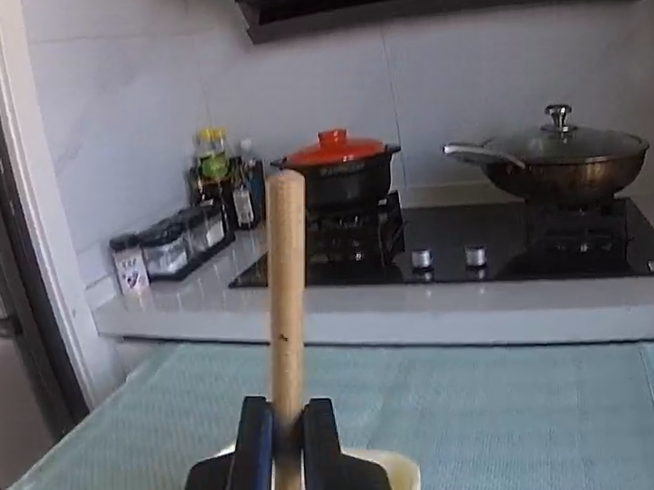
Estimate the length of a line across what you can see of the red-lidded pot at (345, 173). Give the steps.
Actual size: about 15.4 cm
Edges: (333, 129), (344, 208)
Size in pixels = sqrt((344 - 333)^2 + (208 - 129)^2) = 80 px
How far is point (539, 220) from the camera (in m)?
0.868
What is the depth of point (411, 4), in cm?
103.5
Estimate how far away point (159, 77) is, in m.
1.196
